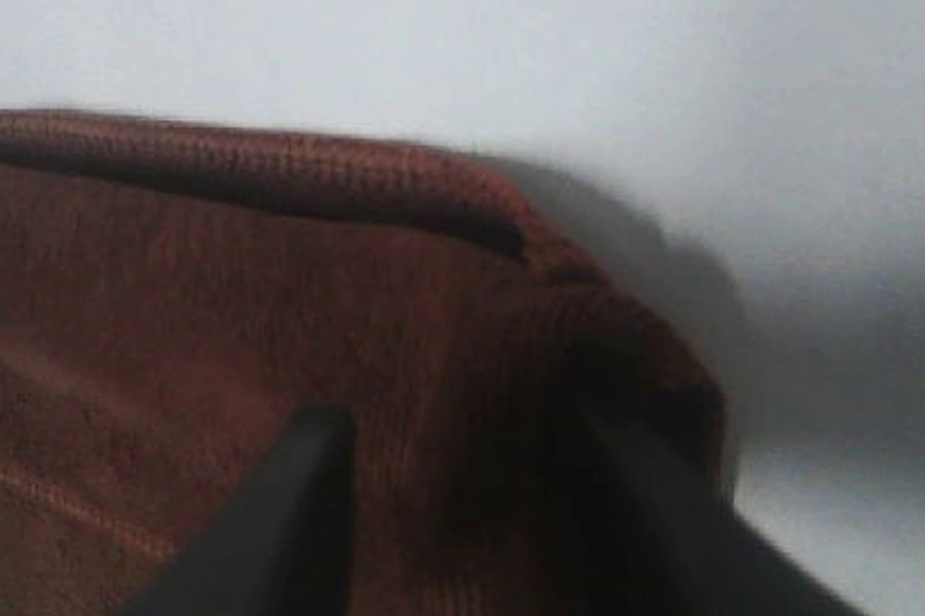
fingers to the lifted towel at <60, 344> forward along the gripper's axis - 6.2 cm.
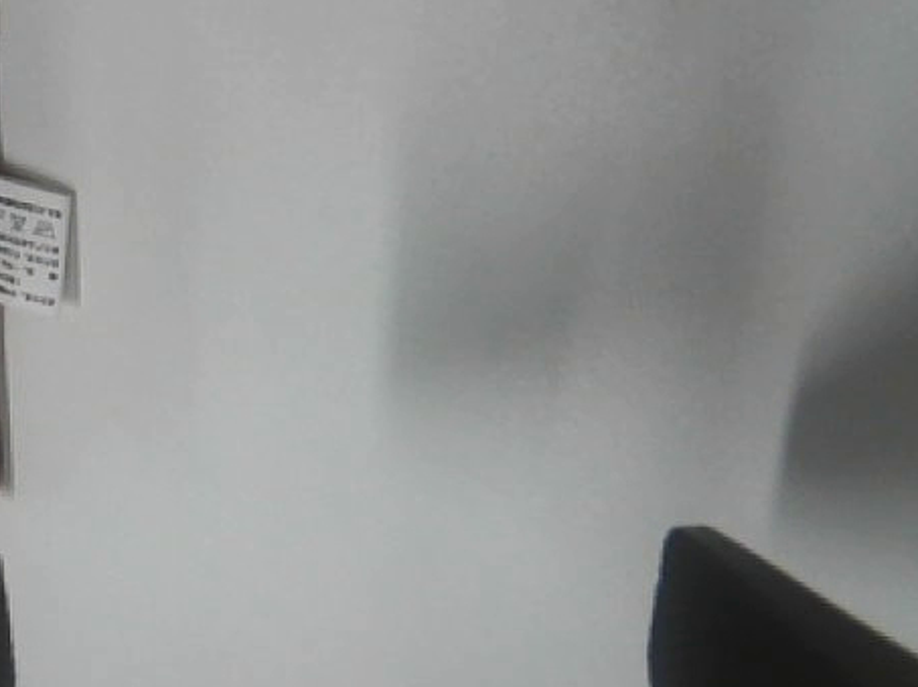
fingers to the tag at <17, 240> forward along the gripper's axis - 9.7 cm.
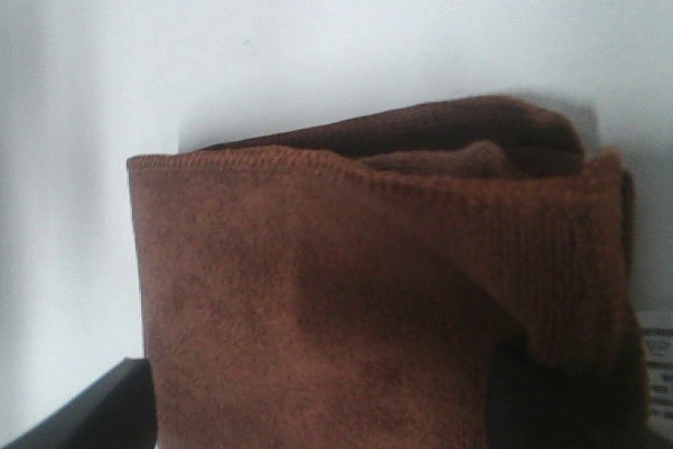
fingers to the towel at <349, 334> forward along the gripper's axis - 2.2 cm.
